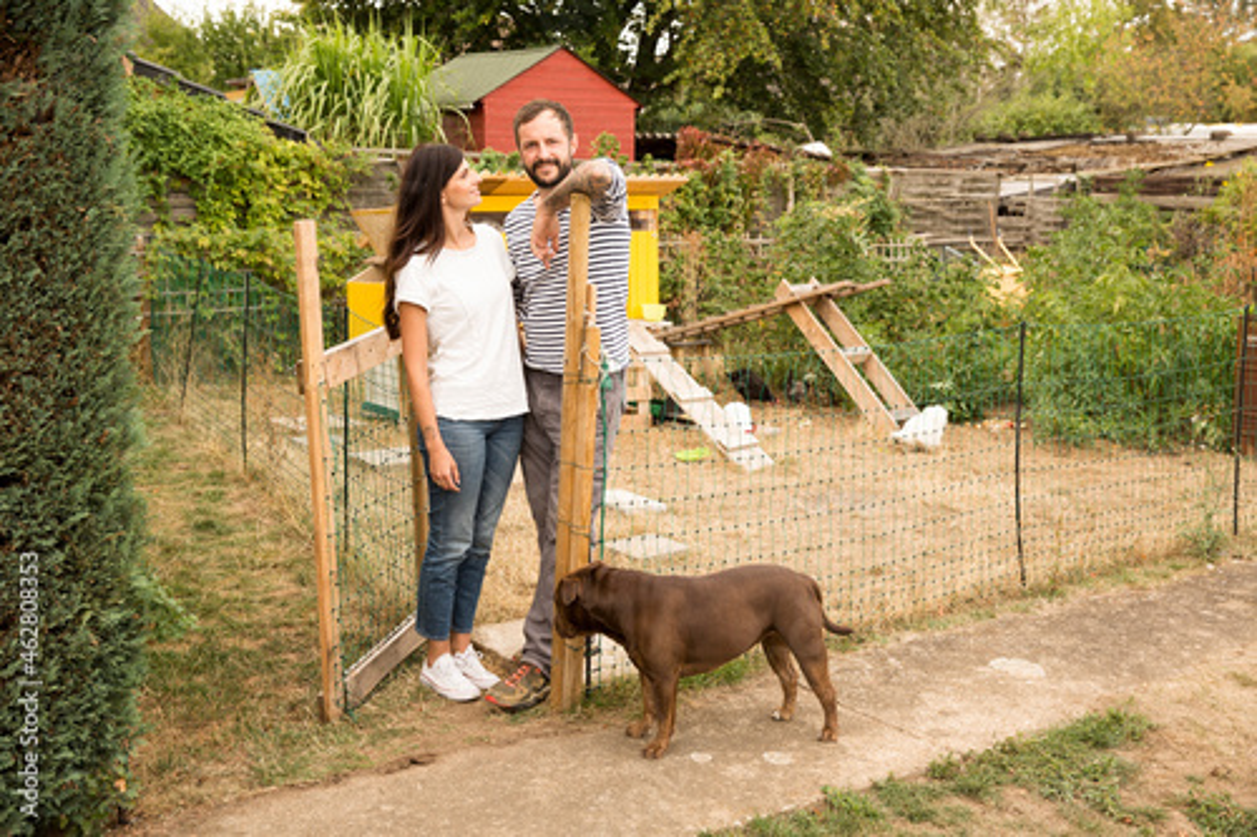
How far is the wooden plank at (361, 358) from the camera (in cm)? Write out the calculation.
Endpoints: (322, 378), (400, 341)
Real size ≈ 30.1 cm
Size in pixels = √((400 − 322)² + (378 − 341)²) = 86 px
Focal length ≈ 1110 px
Distance = focal length × real size ÷ size in pixels = 1110 × 30.1 ÷ 86 = 388.5 cm
